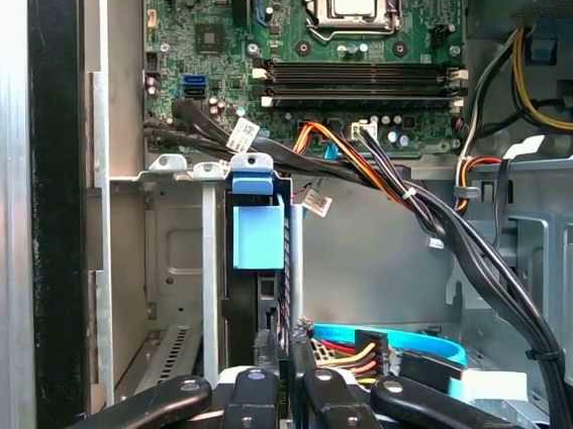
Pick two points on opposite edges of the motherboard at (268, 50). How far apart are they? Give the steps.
True span ≈ 24.3 cm
Edge pixels: (146, 50), (462, 50)
Span in pixels = 462 − 146 = 316 px
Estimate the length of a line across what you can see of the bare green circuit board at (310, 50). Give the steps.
True span ≈ 24.1 cm
Edge pixels: (147, 50), (461, 50)
Span in pixels = 461 − 147 = 314 px
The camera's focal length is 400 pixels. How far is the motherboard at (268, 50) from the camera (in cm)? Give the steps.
Depth = focal length × true span ÷ span in pixels = 400 × 24.3 ÷ 316 = 30.8 cm
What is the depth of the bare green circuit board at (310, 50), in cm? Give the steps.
Depth = focal length × true span ÷ span in pixels = 400 × 24.1 ÷ 314 = 30.7 cm
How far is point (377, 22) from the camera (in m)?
0.30
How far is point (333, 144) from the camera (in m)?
0.27
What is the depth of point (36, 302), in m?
0.14
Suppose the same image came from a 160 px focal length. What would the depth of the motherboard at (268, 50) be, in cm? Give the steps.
Depth = focal length × true span ÷ span in pixels = 160 × 24.3 ÷ 316 = 12.3 cm
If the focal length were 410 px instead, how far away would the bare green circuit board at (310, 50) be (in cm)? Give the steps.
Depth = focal length × true span ÷ span in pixels = 410 × 24.1 ÷ 314 = 31.5 cm
